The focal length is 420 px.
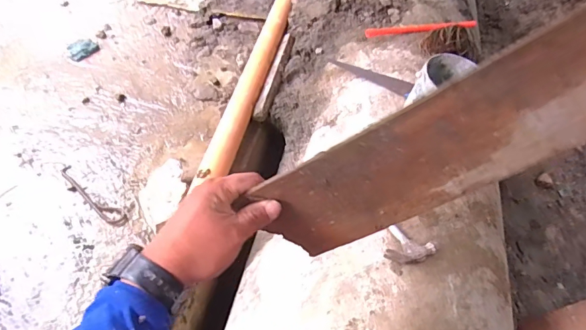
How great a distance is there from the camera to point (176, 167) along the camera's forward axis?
3.924ft

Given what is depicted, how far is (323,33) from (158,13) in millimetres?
757

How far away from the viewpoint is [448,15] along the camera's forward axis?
1560 mm

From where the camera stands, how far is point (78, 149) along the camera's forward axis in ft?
4.323

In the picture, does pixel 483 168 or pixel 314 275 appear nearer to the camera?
pixel 483 168

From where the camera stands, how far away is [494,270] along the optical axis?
99.8cm

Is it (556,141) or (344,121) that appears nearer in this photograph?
(556,141)

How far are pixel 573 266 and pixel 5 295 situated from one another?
165.5 cm

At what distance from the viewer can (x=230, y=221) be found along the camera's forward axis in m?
0.389

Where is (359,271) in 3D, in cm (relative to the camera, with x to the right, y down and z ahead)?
(14.4, 23.0, 90.1)

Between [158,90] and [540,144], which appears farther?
[158,90]

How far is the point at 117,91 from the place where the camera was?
1496 mm

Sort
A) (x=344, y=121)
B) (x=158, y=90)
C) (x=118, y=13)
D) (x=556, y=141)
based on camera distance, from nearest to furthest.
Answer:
1. (x=556, y=141)
2. (x=344, y=121)
3. (x=158, y=90)
4. (x=118, y=13)

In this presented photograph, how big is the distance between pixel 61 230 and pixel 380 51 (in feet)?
3.619

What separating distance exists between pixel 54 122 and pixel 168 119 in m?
0.364

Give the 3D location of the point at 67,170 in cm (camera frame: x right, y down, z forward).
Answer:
(-67.5, 1.6, 126.6)

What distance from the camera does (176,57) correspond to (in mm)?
1610

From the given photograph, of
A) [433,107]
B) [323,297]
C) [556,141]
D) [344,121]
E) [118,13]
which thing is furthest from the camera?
[118,13]

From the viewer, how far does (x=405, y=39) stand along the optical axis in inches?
55.77

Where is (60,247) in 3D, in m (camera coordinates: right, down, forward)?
(-0.603, 0.214, 1.103)

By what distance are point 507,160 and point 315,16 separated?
1.377 metres

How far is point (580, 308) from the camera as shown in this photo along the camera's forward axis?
110.0 cm

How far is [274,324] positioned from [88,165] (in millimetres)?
773
